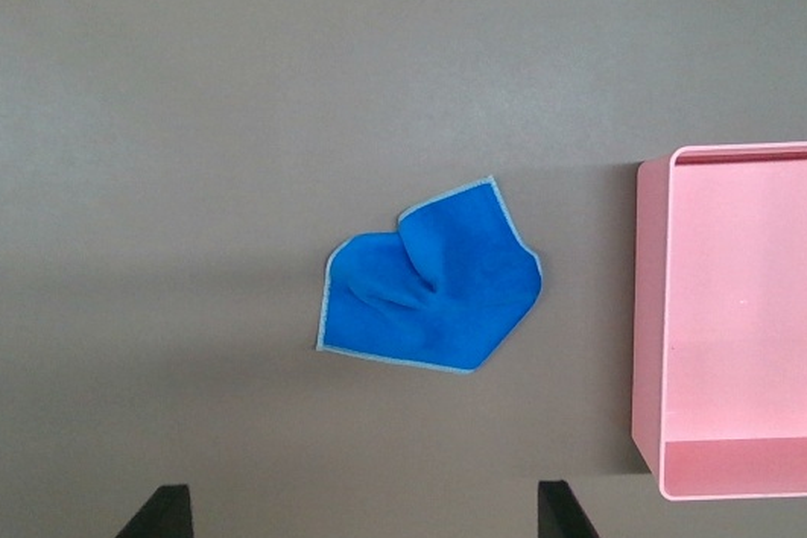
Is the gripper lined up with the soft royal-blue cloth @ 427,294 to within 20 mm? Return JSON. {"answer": false}
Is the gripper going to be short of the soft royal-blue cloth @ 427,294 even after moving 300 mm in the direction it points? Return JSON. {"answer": true}
